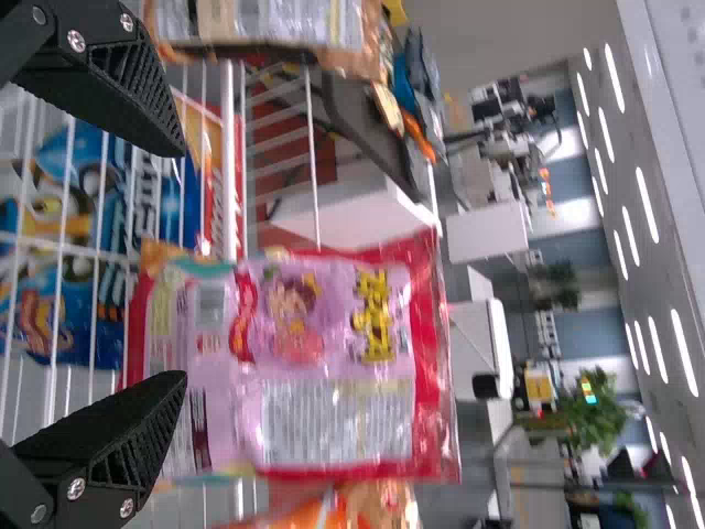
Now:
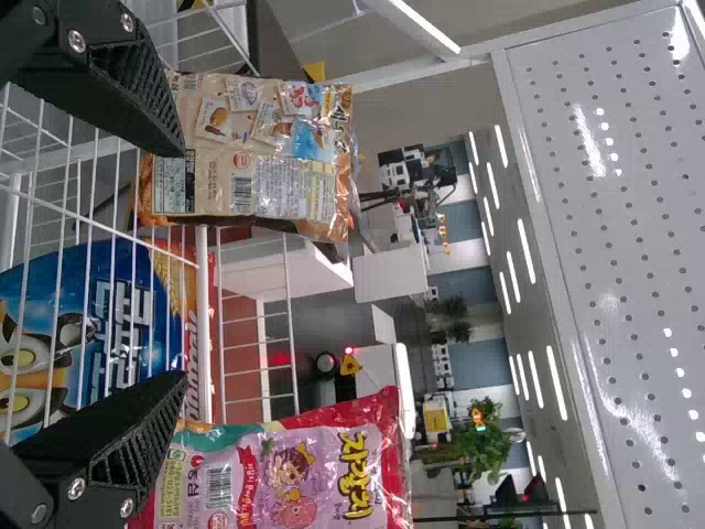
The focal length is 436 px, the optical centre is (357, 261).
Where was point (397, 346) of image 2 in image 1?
[492, 302]
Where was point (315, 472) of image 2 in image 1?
[324, 304]
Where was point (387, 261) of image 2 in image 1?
[482, 219]
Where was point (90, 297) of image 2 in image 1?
[110, 147]
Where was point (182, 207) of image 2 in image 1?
[185, 31]
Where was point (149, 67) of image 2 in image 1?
on the gripper
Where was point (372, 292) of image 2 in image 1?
[467, 252]
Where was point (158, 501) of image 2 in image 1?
[148, 318]
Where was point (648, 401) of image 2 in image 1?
out of view
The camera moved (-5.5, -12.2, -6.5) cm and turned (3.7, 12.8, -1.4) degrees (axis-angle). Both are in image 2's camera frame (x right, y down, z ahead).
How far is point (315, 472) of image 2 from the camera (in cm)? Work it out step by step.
Match in image 1: (324, 304)
Lens distortion: small
With the camera's turn undone = (324, 304) rotated by (-3.7, -12.8, 1.4) degrees = (220, 333)
Parallax in y = 333 − 472 = -139 px
Pixels from centre = 333 − 261 = 72 px
Depth = (focal length × move down − pixels from centre × move ahead) ÷ parallax = (436 × (-12.2) − 72 × (-6.5)) ÷ (-139) = (-5319.2 − (-468)) ÷ (-139) = -4851.2 ÷ (-139) = 34.9 cm
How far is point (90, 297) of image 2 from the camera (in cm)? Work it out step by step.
Match in image 1: (110, 147)
Lens distortion: small
With the camera's turn undone = (110, 147) rotated by (-3.7, -12.8, 1.4) degrees = (-31, 152)
Parallax in y = 152 − 297 = -145 px
Pixels from centre = 152 − 261 = -109 px
Depth = (focal length × move down − pixels from centre × move ahead) ÷ parallax = (436 × (-12.2) − (-109) × (-6.5)) ÷ (-145) = (-5319.2 − 708.5) ÷ (-145) = -6027.7 ÷ (-145) = 41.6 cm
